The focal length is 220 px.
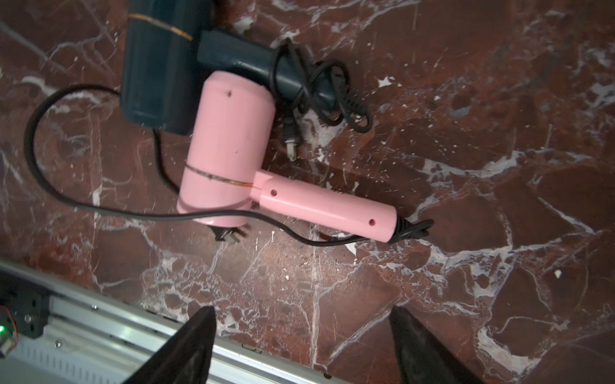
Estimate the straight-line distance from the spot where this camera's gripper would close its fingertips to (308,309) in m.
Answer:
0.17

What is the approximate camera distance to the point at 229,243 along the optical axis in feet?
0.82

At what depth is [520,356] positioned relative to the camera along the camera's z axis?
8.76 inches

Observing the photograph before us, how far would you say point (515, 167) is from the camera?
0.20 m

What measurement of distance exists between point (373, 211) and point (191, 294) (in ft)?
0.78

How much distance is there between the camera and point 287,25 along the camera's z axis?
0.721 feet

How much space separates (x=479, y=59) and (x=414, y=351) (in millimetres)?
244

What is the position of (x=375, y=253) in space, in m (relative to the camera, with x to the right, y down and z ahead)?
(0.080, 0.061, 0.232)

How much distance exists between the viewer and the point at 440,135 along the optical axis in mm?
211

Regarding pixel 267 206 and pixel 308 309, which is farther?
pixel 308 309

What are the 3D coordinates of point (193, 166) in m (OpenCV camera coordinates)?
(-0.091, -0.021, 0.183)

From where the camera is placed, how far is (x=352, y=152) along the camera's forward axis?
22.5 centimetres

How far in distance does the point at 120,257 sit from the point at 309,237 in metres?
0.24

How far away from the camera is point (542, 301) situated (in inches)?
8.44

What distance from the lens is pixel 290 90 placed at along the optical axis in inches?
7.50

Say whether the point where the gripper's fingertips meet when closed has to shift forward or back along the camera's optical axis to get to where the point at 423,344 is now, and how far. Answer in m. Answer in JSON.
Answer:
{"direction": "back", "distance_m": 0.025}

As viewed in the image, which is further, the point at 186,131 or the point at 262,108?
the point at 186,131

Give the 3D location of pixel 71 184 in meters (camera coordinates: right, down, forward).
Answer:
(-0.292, -0.011, 0.275)

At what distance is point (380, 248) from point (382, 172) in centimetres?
7.6

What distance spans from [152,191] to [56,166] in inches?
5.43

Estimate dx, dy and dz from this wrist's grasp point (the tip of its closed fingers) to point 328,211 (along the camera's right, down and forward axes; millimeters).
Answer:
(24, -36, 97)

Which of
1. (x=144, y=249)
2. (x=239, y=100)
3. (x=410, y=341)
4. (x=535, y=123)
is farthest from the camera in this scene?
(x=144, y=249)

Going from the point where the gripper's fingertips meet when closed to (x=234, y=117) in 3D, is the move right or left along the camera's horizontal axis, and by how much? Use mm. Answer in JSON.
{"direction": "left", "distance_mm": 54}

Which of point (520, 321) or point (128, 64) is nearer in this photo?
point (128, 64)

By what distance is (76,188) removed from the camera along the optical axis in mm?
275

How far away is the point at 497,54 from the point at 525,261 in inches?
7.35

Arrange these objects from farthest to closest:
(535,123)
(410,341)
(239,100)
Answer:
(535,123)
(239,100)
(410,341)
